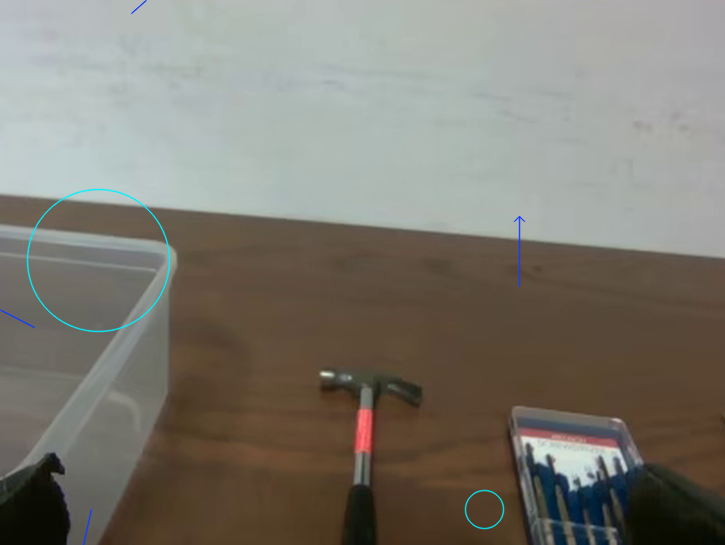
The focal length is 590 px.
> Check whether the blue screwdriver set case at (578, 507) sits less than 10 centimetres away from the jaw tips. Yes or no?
no
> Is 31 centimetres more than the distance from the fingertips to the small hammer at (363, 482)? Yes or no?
yes
